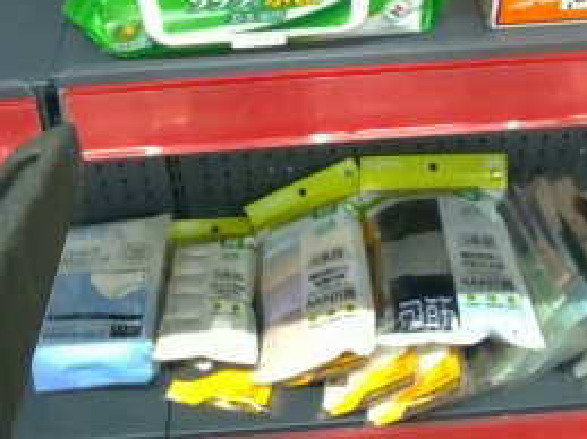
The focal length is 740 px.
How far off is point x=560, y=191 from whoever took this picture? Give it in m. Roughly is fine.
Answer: Approximately 0.83 m.
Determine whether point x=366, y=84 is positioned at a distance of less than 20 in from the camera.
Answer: Yes.
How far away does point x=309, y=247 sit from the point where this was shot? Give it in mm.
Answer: Approximately 747 mm.
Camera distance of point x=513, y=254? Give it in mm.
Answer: Approximately 736 mm.
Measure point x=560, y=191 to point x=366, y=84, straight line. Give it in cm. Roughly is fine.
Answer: Approximately 51 cm.
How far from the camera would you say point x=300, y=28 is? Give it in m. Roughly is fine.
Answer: Approximately 0.38 m.
